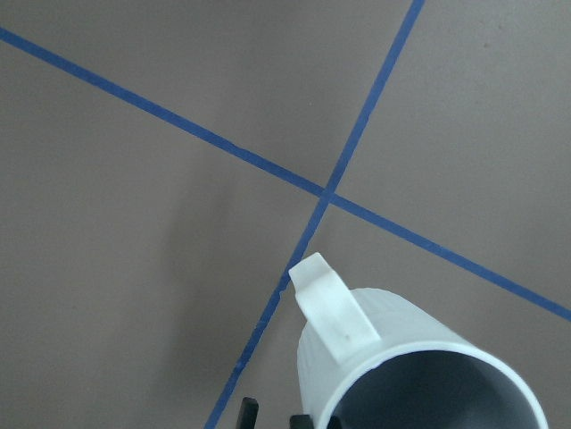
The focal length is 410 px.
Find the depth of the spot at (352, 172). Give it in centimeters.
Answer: 39.1
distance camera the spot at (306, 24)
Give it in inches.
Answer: 14.8
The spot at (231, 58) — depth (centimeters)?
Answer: 37.8
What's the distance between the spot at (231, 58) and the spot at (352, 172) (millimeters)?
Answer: 152
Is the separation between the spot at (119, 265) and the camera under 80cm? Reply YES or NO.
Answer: YES
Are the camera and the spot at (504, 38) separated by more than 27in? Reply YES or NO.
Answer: NO
